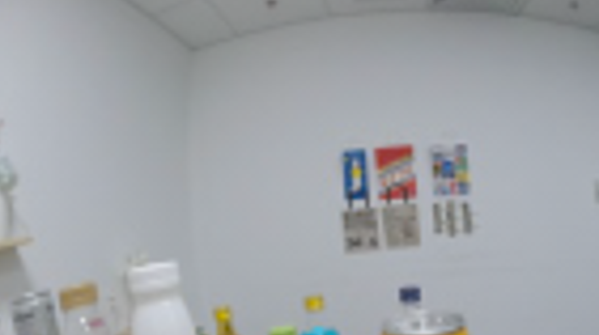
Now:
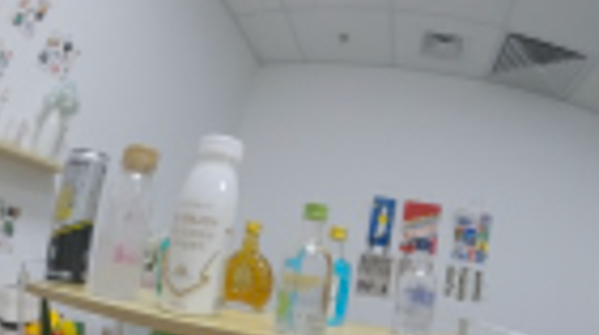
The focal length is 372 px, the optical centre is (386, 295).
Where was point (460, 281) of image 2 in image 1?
[449, 217]
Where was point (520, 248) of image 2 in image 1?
[502, 172]
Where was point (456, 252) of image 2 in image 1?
[438, 188]
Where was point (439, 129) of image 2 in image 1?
[393, 68]
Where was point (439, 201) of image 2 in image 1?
[409, 141]
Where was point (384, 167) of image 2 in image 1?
[345, 120]
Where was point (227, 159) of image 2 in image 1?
[164, 292]
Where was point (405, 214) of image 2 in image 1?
[378, 162]
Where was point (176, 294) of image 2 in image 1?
out of view
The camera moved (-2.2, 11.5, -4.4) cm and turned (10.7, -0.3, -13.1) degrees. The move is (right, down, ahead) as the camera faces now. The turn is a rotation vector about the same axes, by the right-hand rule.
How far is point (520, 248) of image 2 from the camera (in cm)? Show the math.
In image 1: (502, 172)
Lens distortion: too large to triangulate
Depth ~ 205.2 cm
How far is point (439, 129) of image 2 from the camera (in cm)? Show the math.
In image 1: (393, 68)
Lens distortion: too large to triangulate
Depth ~ 206.6 cm
